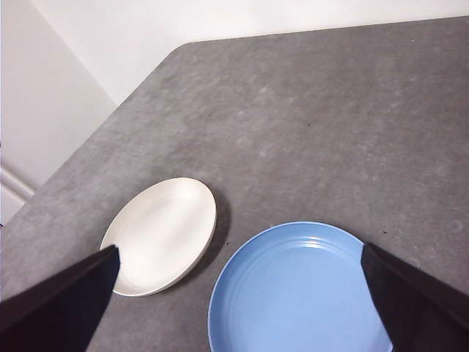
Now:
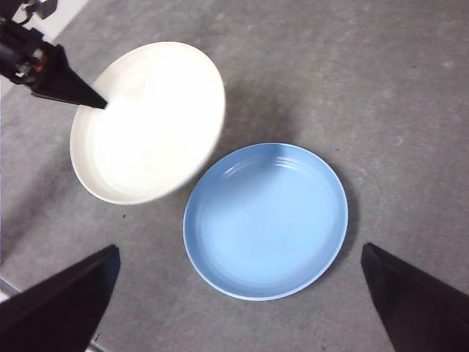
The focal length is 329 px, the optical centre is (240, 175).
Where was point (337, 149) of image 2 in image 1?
[384, 233]
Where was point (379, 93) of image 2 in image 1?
[431, 170]
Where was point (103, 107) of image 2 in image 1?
moved
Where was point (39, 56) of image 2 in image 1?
moved
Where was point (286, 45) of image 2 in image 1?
[328, 116]
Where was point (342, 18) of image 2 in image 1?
[387, 90]
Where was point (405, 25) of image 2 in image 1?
[458, 96]
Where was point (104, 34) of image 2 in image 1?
[157, 106]
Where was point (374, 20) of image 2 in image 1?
[422, 91]
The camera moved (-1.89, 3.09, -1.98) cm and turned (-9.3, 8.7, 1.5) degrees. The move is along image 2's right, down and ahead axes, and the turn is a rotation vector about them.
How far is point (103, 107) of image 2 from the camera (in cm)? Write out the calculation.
In image 1: it moved, so can't triangulate
Estimated depth ≈ 40.7 cm
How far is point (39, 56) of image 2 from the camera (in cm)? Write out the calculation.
In image 1: it moved, so can't triangulate
Estimated depth ≈ 33.5 cm
